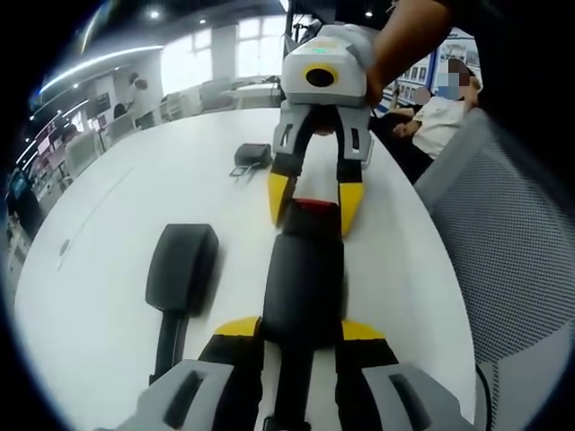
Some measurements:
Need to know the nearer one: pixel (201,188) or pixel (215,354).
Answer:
pixel (215,354)
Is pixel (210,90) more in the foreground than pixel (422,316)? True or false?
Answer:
false
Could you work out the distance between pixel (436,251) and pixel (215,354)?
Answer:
22.6 cm
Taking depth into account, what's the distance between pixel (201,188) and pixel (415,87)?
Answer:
251.4 cm
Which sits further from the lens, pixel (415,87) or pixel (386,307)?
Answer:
pixel (415,87)
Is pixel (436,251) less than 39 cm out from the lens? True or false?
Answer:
true
